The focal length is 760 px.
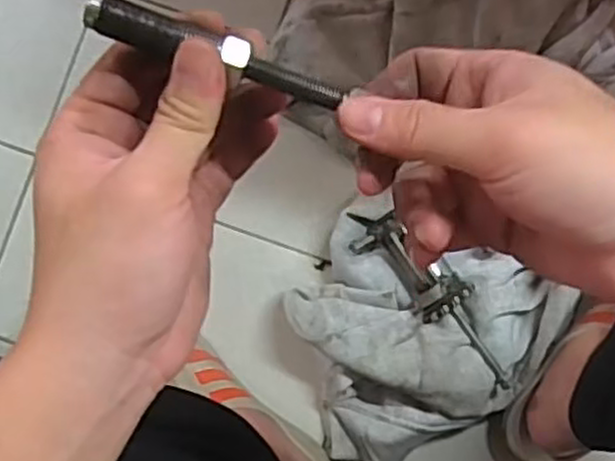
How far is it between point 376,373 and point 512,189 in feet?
1.557

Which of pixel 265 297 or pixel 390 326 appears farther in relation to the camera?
pixel 265 297

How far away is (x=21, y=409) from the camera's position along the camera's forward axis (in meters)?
0.264

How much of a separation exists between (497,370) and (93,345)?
518 millimetres

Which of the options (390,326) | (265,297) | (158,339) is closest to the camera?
(158,339)

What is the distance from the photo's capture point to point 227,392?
0.718m

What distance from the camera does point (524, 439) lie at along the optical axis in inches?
28.82

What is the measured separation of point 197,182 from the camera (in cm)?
33.4

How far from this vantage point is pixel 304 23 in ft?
2.484

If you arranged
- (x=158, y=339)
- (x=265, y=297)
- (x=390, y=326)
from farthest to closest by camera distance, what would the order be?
1. (x=265, y=297)
2. (x=390, y=326)
3. (x=158, y=339)

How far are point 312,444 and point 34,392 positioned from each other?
54.2 centimetres

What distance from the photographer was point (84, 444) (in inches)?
10.88

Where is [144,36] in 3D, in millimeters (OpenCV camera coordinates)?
(-60, -71, 284)

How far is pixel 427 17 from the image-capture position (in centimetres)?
74.4

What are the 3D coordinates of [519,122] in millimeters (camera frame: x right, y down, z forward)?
(72, -36, 257)

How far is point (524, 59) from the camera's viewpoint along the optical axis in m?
0.289

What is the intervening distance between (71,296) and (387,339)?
0.487 metres

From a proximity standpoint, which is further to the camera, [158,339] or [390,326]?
[390,326]

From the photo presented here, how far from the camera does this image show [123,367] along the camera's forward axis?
277 millimetres

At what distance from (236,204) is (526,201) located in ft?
1.918

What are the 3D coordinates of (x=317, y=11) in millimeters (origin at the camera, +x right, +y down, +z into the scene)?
(11, -216, 760)

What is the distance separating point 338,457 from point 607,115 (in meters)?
0.593
